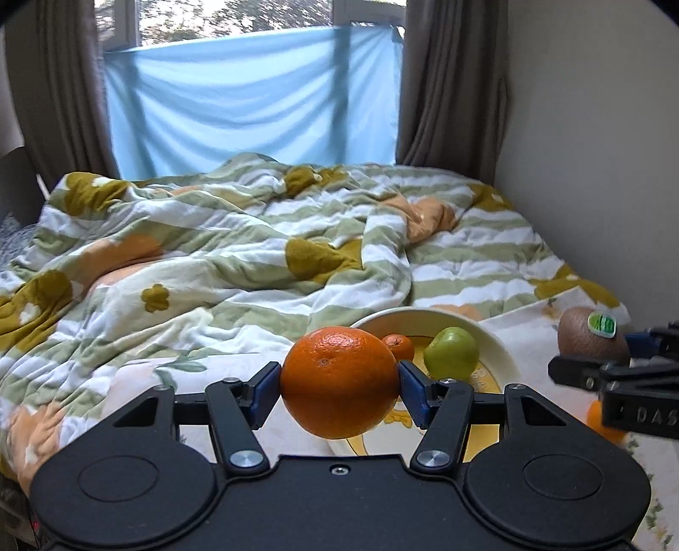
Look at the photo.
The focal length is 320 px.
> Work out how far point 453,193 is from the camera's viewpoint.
Approximately 36.8 in.
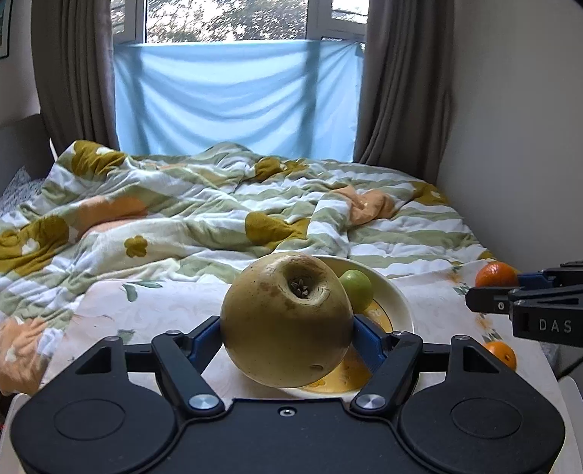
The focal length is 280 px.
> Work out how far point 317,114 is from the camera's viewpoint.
Approximately 53.3 in.
